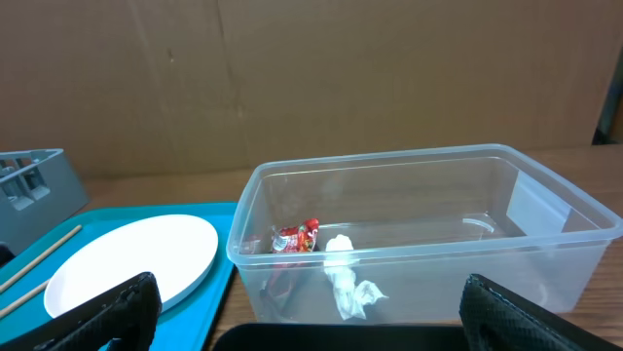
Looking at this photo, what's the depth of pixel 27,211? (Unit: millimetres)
464 millimeters
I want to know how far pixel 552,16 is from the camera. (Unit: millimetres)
517 millimeters
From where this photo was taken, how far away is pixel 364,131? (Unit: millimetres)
612 millimeters
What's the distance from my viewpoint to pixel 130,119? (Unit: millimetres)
611 millimeters
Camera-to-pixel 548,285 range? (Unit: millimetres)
269 millimeters
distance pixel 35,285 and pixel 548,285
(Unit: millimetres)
555 millimeters
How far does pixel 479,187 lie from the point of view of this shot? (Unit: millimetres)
417 millimeters
